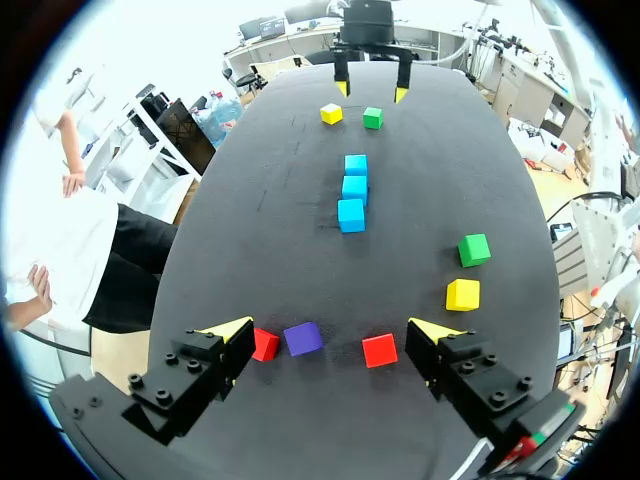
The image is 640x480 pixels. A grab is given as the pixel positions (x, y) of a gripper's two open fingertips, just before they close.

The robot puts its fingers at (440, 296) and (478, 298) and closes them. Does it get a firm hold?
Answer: Yes

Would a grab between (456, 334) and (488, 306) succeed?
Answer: No

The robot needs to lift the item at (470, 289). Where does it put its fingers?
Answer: [[432, 300], [484, 294]]

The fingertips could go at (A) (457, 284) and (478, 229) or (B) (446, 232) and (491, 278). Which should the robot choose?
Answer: B

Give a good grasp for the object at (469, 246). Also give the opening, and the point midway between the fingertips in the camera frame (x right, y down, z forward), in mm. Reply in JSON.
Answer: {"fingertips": [[465, 233], [472, 275]], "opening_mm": 57, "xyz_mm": [174, 11, 222]}

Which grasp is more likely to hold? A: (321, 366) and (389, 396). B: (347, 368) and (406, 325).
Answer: B

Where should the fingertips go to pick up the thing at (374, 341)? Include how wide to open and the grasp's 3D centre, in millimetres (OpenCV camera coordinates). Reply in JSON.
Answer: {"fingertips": [[354, 354], [402, 343]], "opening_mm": 52, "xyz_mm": [52, 111, 200]}

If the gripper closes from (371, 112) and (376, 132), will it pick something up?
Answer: Yes

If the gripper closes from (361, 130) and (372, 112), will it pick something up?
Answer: Yes

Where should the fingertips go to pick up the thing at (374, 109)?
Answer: [[360, 119], [386, 123]]

